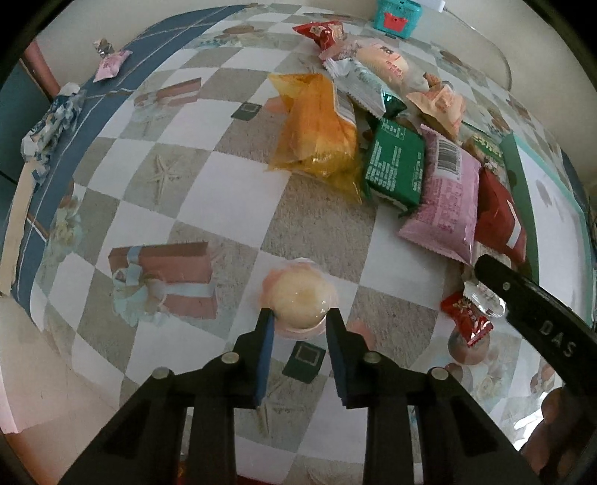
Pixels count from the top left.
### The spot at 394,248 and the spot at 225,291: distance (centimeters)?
11.6 centimeters

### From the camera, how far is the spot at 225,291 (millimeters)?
137 millimeters

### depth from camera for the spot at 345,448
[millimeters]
114 millimeters

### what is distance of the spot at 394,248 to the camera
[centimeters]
14.8 centimeters

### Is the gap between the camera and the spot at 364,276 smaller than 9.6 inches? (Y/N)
Y

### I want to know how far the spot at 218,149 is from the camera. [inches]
6.3 inches

